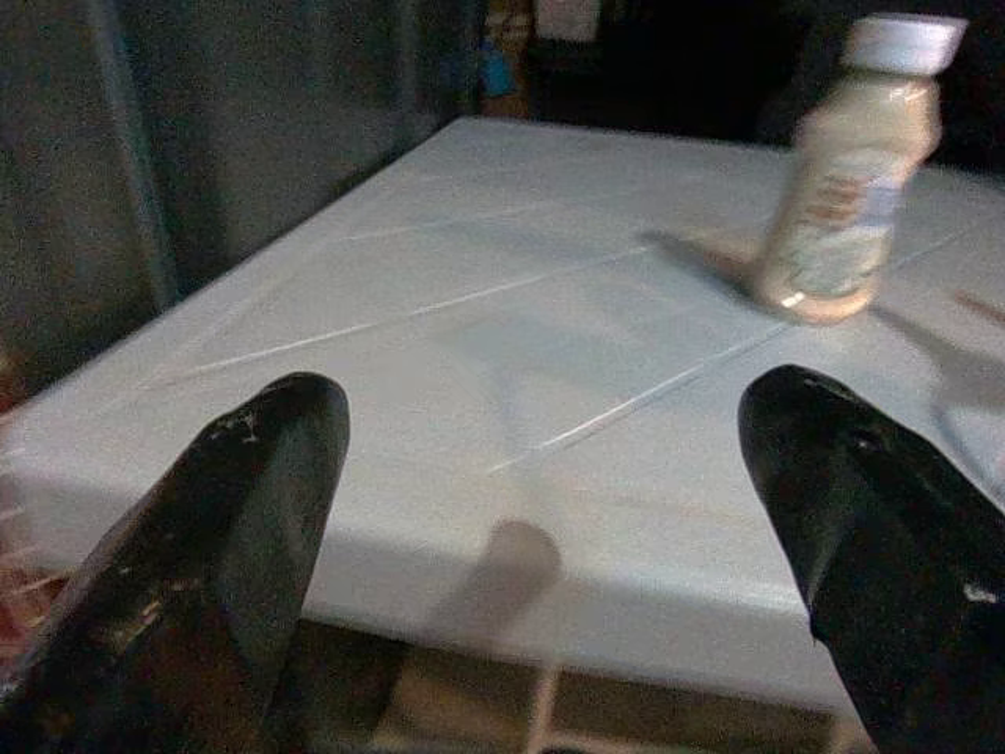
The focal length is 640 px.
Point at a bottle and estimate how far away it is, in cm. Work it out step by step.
Position in the image: (839, 187)
Endpoints: (796, 137), (907, 182)
Apparent size = √((907 − 796)² + (182 − 137)²) = 120 px
Physical size ≈ 5.1 cm
Distance from the camera = focal length × physical size / apparent size = 640 × 5.1 / 120 = 27.2 cm
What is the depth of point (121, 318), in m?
0.294
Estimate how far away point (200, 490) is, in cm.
6.7
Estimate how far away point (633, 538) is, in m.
0.185
